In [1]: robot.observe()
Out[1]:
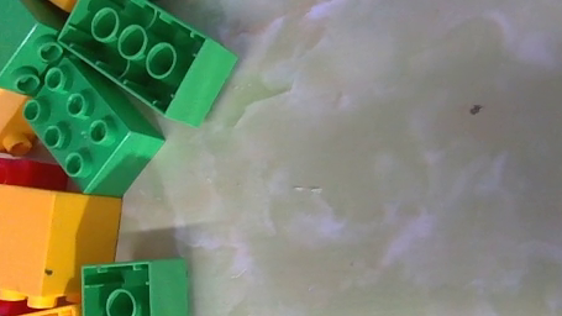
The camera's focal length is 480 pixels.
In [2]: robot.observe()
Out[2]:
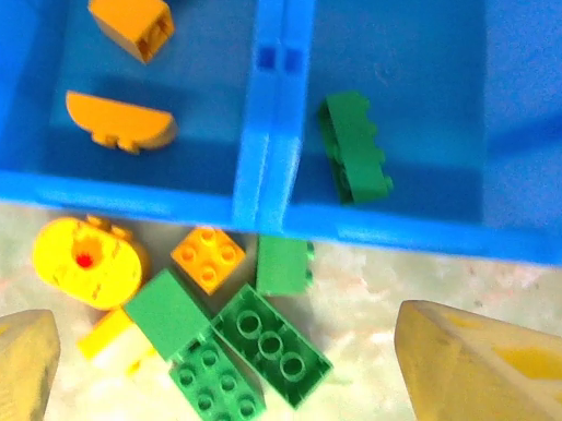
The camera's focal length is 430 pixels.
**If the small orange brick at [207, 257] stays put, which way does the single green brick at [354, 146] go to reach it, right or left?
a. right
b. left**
b.

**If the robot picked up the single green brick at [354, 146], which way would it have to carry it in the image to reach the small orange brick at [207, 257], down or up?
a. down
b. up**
a.

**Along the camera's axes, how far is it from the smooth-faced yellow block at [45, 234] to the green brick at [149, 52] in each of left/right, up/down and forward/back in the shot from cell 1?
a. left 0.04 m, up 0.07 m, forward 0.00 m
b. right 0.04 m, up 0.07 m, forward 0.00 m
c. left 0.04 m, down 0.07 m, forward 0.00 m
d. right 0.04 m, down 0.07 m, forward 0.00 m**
b.

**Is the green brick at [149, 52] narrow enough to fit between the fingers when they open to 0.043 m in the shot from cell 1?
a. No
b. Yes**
b.

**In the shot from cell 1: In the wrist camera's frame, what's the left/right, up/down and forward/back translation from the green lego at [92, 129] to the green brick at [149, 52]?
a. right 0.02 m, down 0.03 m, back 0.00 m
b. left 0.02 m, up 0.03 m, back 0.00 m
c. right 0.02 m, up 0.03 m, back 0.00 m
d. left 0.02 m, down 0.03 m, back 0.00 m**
c.

